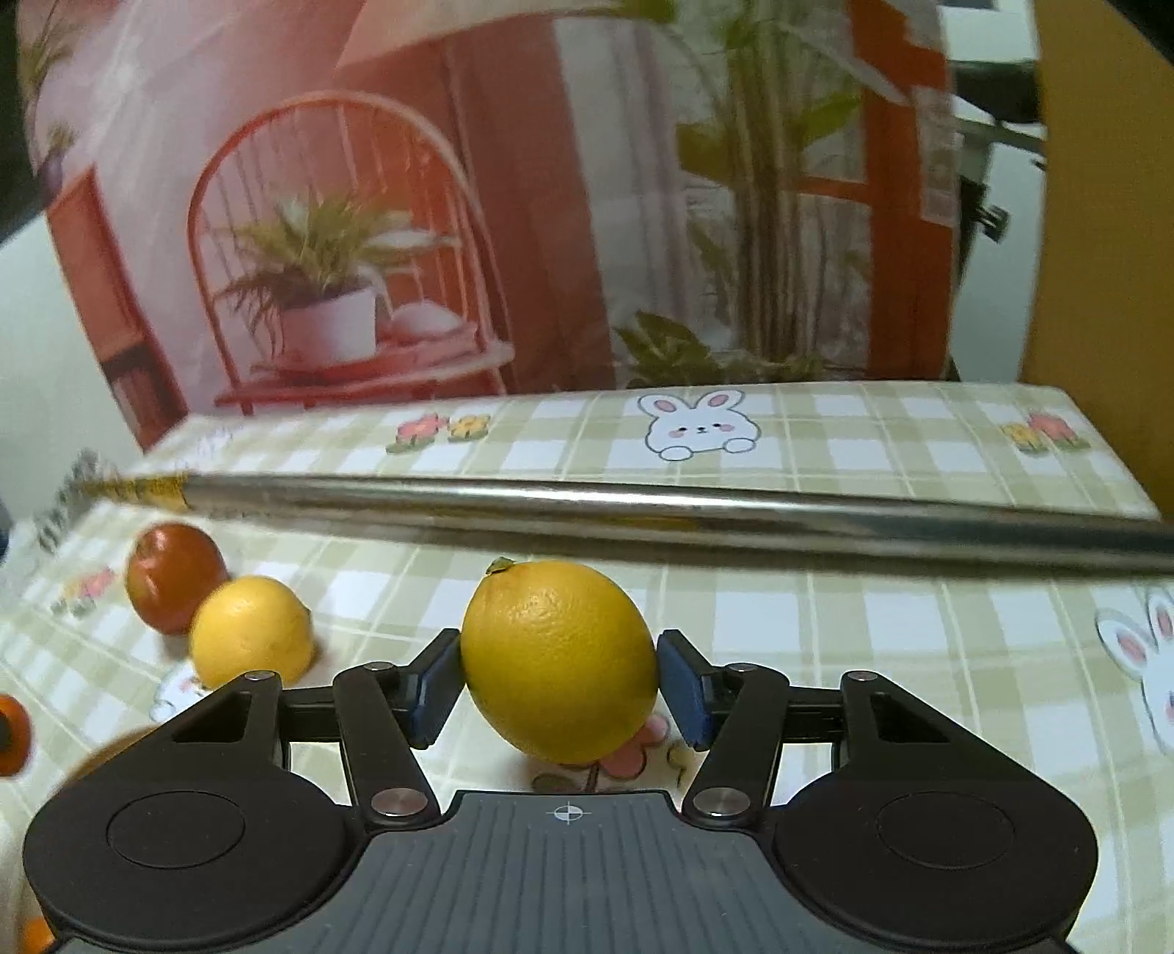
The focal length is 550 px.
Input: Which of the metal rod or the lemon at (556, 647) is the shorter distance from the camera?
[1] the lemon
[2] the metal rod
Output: [1] the lemon
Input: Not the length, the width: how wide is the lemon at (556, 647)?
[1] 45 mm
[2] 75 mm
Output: [1] 45 mm
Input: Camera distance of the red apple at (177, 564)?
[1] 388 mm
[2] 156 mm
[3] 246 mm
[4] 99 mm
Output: [3] 246 mm
